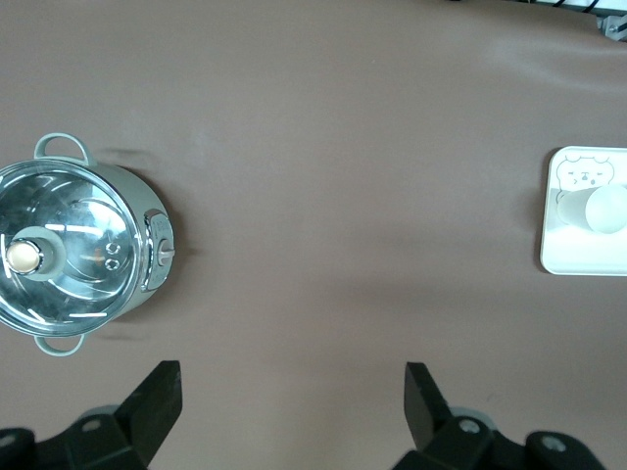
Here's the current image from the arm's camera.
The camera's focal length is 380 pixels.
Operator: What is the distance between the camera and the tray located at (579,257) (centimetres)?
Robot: 66.0 centimetres.
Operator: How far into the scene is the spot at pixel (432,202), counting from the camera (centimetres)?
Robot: 64.9 centimetres.
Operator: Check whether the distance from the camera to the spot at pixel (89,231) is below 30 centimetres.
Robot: No.
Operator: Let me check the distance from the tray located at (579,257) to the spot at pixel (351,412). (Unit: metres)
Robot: 0.490 metres.
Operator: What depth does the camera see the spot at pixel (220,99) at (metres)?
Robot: 0.619 metres.
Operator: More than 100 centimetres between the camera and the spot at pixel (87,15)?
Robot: No.
